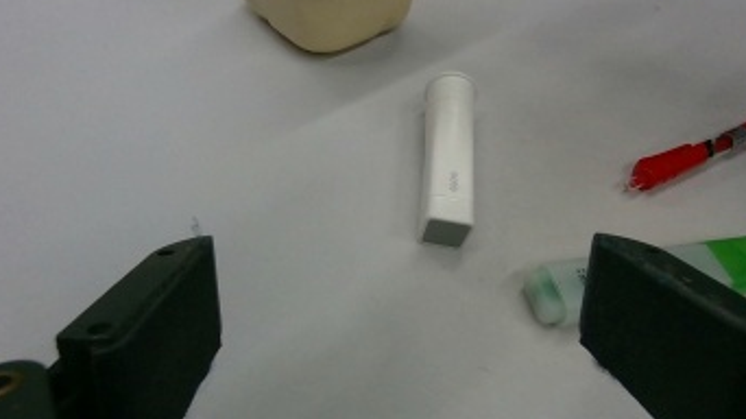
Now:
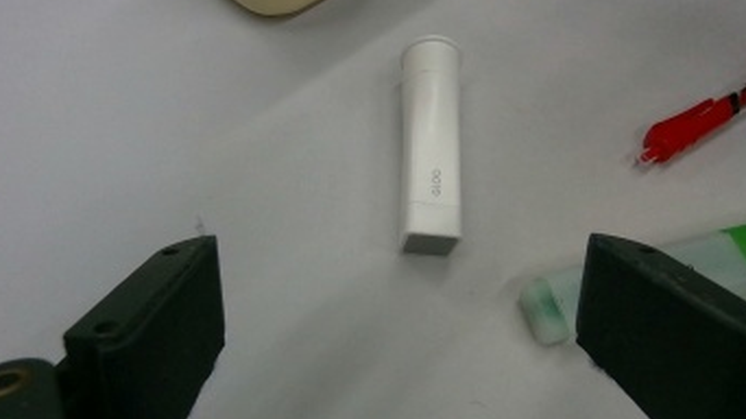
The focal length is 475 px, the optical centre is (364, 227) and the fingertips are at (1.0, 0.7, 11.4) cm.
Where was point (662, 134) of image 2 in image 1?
[647, 166]
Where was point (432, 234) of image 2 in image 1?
[449, 221]
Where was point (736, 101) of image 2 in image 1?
[711, 147]
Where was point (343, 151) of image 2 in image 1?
[372, 160]
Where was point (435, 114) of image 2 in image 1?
[454, 129]
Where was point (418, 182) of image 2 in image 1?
[437, 180]
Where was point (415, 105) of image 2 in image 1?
[437, 123]
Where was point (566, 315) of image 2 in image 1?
[564, 297]
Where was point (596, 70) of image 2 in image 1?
[590, 115]
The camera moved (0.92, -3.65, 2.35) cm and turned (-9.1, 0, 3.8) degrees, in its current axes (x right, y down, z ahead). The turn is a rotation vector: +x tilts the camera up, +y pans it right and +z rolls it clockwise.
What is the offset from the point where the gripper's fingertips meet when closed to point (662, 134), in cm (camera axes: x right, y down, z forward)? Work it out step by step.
Match in image 1: (647, 166)
Lens distortion: small
Without the rotation = (647, 166) rotated by (9.1, 0, -3.8) degrees = (650, 67)
Parallax in y = 67 - 134 = -67 px
Pixels from centre = 67 - 227 = -160 px
Depth = (focal length × move down - pixels from centre × move ahead) / parallax = (475 × (-3.65) - (-160) × 2.35) / (-67) = (-1733.75 - (-376)) / (-67) = -1357.75 / (-67) = 20.3 cm
Right of the camera = (x - centre x) × depth / focal length = (662 - 364) × 20.3 / 475 = 12.7 cm
Down from the camera = (y - centre y) × depth / focal length = (134 - 227) × 20.3 / 475 = -4.0 cm
Offset = (right, down, depth) - fingertips = (12.7, -4.0, 20.3) - (1.0, 0.7, 11.4) = (11.7, -4.7, 8.9) cm
Between the fingers? no
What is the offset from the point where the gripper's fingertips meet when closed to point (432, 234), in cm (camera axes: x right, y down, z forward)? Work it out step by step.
Match in image 1: (449, 221)
Lens distortion: small
Without the rotation = (449, 221) rotated by (9.1, 0, -3.8) degrees = (447, 139)
Parallax in y = 139 - 234 = -95 px
Pixels from centre = 139 - 227 = -88 px
Depth = (focal length × move down - pixels from centre × move ahead) / parallax = (475 × (-3.65) - (-88) × 2.35) / (-95) = (-1733.75 - (-206.8)) / (-95) = -1526.95 / (-95) = 16.1 cm
Right of the camera = (x - centre x) × depth / focal length = (432 - 364) × 16.1 / 475 = 2.3 cm
Down from the camera = (y - centre y) × depth / focal length = (234 - 227) × 16.1 / 475 = 0.2 cm
Offset = (right, down, depth) - fingertips = (2.3, 0.2, 16.1) - (1.0, 0.7, 11.4) = (1.3, -0.5, 4.7) cm
Between the fingers? no
